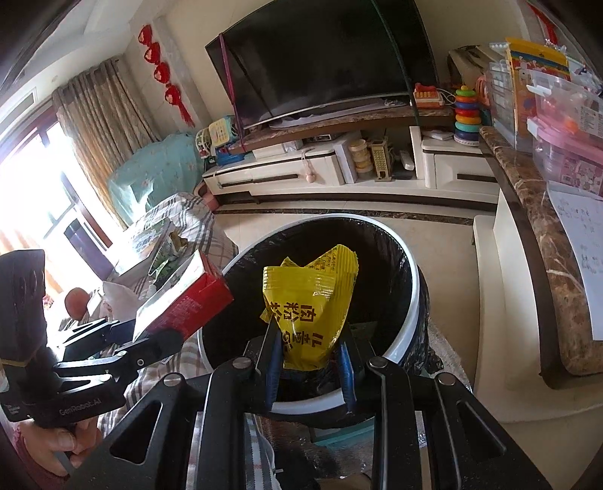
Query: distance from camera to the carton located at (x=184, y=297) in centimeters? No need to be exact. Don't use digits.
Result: Fourteen centimetres
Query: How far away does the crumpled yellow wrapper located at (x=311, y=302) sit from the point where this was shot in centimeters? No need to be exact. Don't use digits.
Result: Eleven centimetres
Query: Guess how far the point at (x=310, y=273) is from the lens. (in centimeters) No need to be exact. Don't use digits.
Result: Eleven centimetres
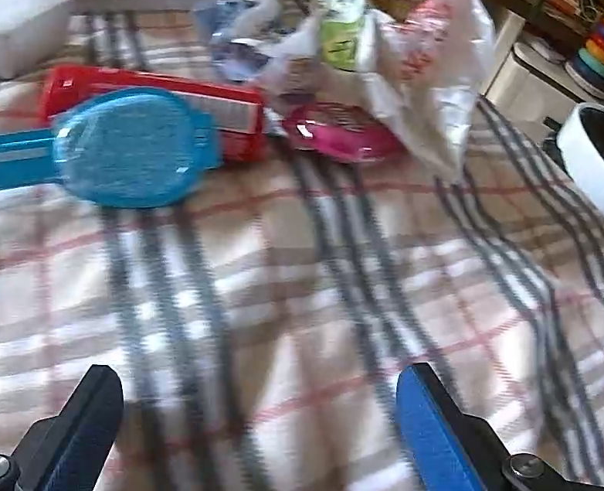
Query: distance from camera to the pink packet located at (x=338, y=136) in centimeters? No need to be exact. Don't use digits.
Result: Twenty centimetres
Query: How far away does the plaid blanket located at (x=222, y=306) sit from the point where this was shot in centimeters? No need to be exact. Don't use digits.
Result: Fifteen centimetres
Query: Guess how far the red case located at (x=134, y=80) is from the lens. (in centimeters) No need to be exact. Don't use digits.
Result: Seventeen centimetres
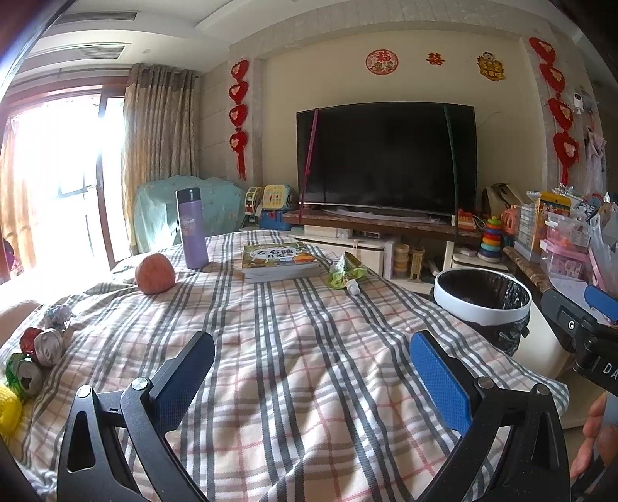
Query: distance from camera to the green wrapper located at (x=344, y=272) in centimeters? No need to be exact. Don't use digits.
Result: Forty-four centimetres
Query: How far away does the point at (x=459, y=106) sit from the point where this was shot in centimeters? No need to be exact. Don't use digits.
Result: Ninety-six centimetres
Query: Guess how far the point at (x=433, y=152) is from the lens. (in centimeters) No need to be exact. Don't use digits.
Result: One hundred fourteen centimetres
